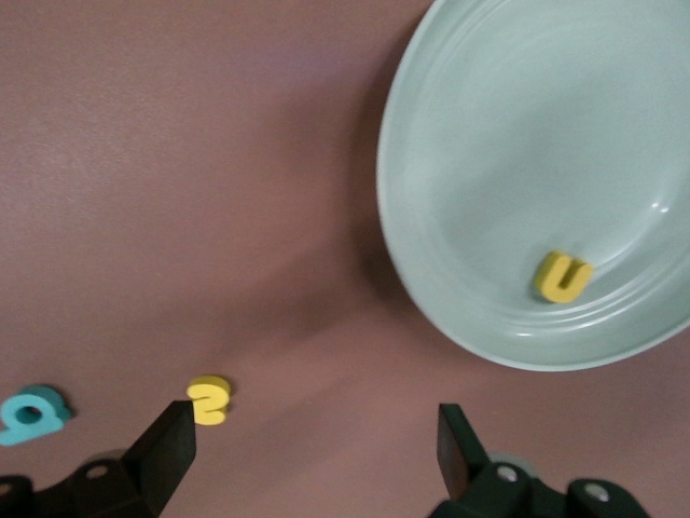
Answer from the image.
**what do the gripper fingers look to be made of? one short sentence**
They look like black plastic or painted metal.

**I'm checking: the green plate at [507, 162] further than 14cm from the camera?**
yes

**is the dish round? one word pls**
Yes

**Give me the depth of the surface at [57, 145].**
17.0cm

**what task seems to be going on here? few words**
Putting toy characters on a plate

